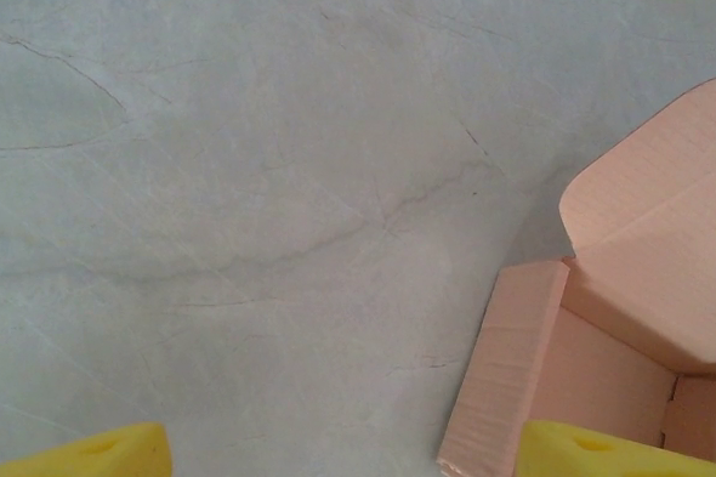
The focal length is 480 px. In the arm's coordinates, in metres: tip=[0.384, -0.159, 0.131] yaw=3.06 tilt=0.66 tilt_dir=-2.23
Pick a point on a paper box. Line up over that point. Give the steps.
Paper box: pixel (608, 339)
Spot straight below the gripper: (234, 375)
Error right in the image ≈ 0.206 m
Error up in the image ≈ 0.009 m
Image right, in the arm's axes = (cos(yaw), sin(yaw)) = (cos(3.06), sin(3.06)) = (-0.997, 0.082)
Image up, in the arm's axes = (-sin(yaw), cos(yaw)) = (-0.082, -0.997)
Move = error right * image right + error up * image up = 0.206 * (-0.997, 0.082) + 0.009 * (-0.082, -0.997) = (-0.206, 0.008) m
Target = tip + move = (0.384, -0.159) + (-0.206, 0.008) = (0.178, -0.151) m
Length of the move = sqrt((-0.206)^2 + 0.008^2) = 0.206 m
Already lined up (within 0.02 m)? 0.206 >= 0.02, so no
